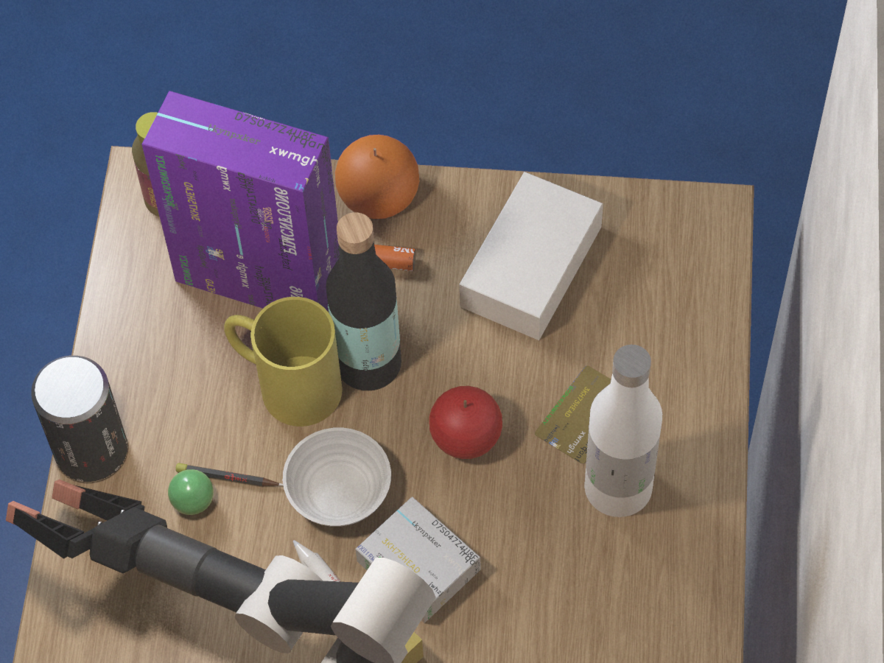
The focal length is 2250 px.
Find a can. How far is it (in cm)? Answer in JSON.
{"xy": [79, 418], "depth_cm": 189.6}
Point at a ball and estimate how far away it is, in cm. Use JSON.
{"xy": [190, 492], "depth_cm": 195.1}
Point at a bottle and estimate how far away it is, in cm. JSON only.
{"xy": [623, 437], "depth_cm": 184.5}
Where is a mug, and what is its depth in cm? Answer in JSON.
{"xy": [292, 345], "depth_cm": 203.4}
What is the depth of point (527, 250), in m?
2.059
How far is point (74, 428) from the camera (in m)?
1.904
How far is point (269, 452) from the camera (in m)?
2.011
